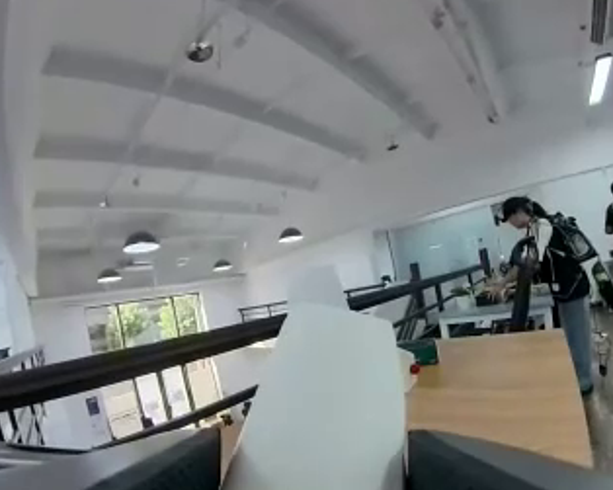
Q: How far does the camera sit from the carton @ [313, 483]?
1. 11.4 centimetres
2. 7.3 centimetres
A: 2
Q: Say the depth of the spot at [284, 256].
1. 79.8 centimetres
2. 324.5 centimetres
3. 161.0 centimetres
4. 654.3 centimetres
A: 4
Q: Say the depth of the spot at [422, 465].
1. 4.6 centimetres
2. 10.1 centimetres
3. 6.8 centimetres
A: 3
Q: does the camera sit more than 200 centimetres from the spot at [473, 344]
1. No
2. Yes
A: 1
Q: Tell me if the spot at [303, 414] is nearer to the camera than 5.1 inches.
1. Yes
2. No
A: 1
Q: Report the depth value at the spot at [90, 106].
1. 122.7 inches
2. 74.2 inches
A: 1
